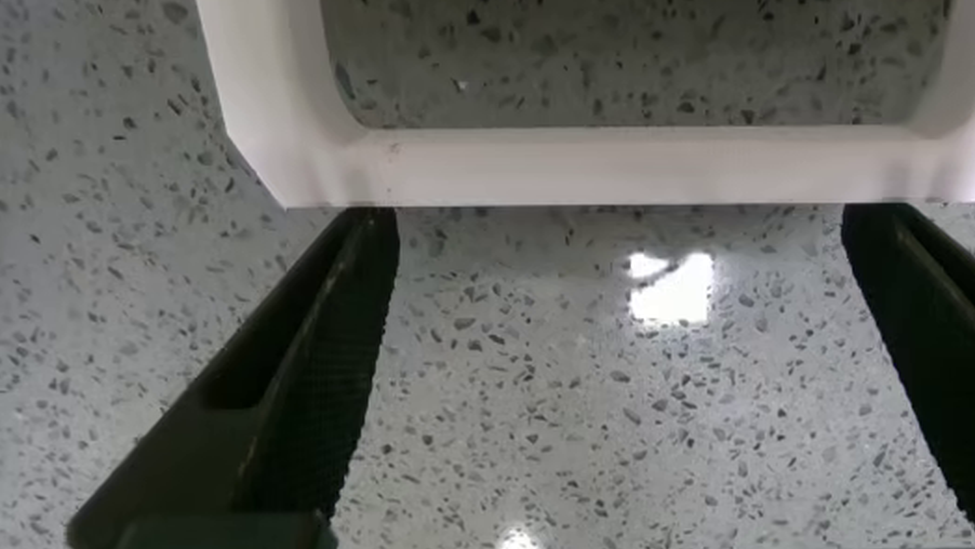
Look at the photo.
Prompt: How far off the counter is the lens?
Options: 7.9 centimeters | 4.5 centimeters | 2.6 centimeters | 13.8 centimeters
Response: 13.8 centimeters

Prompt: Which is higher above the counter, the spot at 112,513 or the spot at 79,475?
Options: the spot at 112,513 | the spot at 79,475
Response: the spot at 112,513

